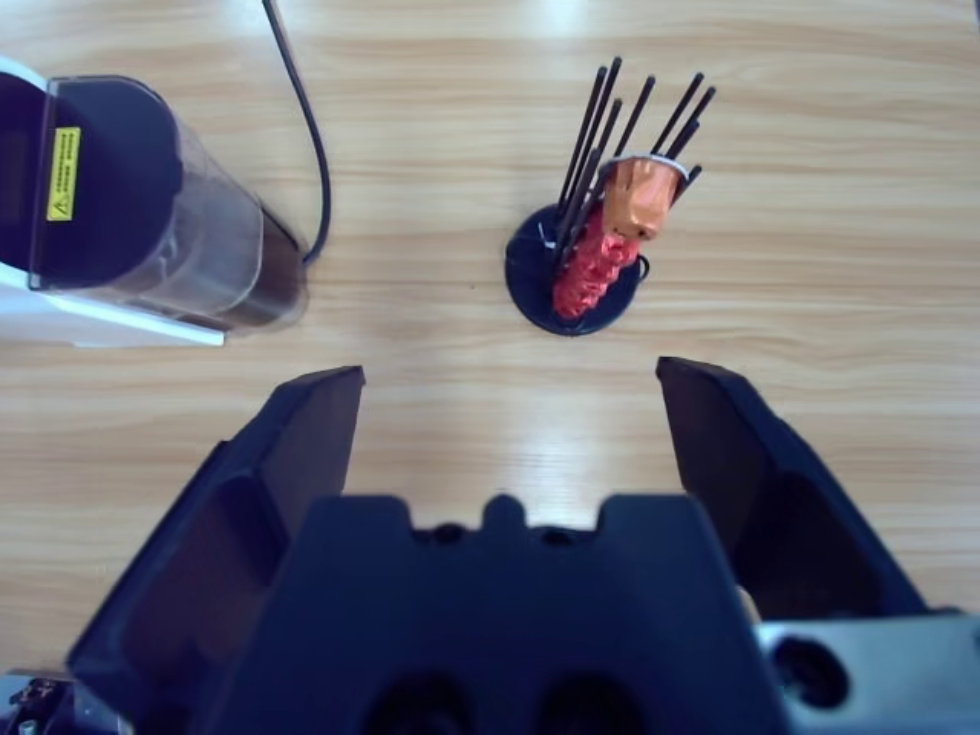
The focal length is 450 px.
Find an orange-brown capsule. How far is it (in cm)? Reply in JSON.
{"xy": [640, 184], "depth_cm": 17.7}
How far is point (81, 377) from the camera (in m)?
0.364
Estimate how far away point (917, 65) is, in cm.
39.7
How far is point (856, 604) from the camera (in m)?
0.061
